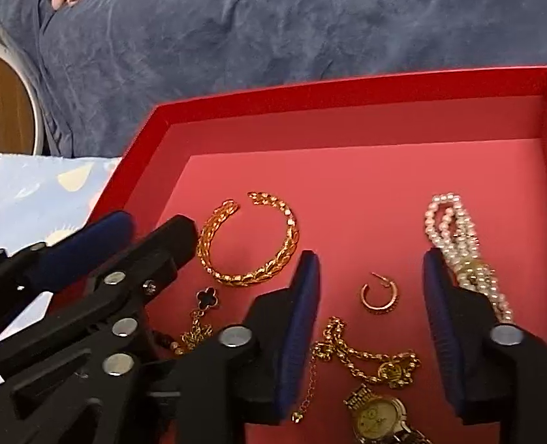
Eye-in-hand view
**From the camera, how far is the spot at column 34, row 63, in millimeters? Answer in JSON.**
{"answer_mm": 978}

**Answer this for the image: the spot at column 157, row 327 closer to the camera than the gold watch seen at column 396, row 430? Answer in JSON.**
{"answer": false}

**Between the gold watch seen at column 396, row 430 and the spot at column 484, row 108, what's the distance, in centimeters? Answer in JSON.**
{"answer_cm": 15.6}

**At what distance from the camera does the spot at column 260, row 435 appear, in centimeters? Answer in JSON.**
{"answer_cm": 16.3}

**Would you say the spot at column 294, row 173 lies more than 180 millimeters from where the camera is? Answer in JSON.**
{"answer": true}

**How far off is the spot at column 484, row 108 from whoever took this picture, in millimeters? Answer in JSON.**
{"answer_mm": 175}

